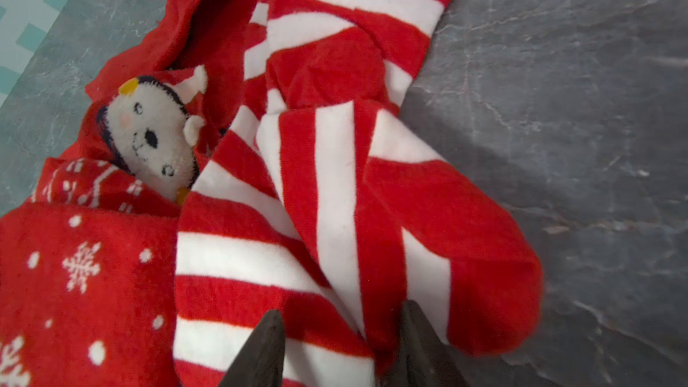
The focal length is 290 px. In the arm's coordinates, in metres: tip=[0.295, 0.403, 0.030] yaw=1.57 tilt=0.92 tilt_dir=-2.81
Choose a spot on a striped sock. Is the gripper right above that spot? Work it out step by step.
Striped sock: at (333, 183)
Spot straight below the gripper: (338, 332)
Error right in the image ≈ 0.002 m
Error up in the image ≈ 0.045 m
Image right, in the arm's axes = (cos(yaw), sin(yaw)) = (cos(1.57), sin(1.57)) = (0.001, 1.000)
Image up, in the arm's axes = (-sin(yaw), cos(yaw)) = (-1.000, 0.001)
Move = error right * image right + error up * image up = 0.002 * (0.001, 1.000) + 0.045 * (-1.000, 0.001) = (-0.045, 0.002) m
Target = tip + move = (0.295, 0.403) + (-0.045, 0.002) = (0.250, 0.405) m
Length of the move = sqrt((-0.045)^2 + 0.002^2) = 0.045 m
Lined up (within 0.02 m)? 0.045 >= 0.02, so no
